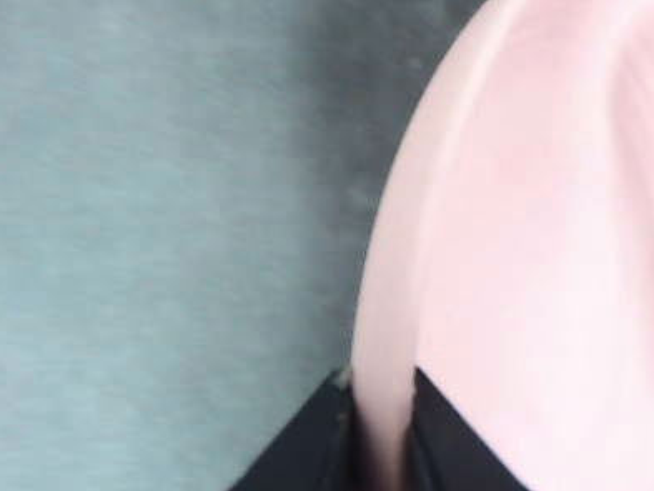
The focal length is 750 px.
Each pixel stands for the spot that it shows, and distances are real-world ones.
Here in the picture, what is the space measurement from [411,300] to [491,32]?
0.050 m

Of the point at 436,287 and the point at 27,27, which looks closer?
the point at 436,287

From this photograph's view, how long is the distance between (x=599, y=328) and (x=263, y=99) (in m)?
0.154

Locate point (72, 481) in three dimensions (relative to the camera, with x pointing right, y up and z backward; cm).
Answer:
(-9.5, -8.9, -29.8)

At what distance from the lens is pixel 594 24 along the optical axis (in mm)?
192

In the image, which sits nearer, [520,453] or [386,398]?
[386,398]

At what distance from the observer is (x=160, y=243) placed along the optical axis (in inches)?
11.62

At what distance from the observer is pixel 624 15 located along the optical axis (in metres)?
0.197

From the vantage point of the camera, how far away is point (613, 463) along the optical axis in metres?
0.209

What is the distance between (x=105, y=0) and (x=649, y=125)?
20.7cm

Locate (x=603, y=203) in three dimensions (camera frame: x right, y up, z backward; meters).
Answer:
(0.076, 0.011, -0.203)

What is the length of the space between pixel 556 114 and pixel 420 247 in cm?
10.3

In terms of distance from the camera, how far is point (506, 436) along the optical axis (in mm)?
182

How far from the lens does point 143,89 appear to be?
0.296 meters

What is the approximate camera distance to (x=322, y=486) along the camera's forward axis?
0.293 feet

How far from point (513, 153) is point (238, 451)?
0.168 metres

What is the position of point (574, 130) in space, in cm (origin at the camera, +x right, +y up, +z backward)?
(6.5, 3.0, -19.5)

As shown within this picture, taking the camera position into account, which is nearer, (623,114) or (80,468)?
(623,114)

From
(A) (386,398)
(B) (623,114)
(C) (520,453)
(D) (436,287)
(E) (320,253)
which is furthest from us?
(E) (320,253)

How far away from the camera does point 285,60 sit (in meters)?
0.291

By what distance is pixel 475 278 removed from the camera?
170 mm

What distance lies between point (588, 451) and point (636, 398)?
0.089ft

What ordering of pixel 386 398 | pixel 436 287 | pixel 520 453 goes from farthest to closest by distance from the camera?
pixel 520 453, pixel 436 287, pixel 386 398
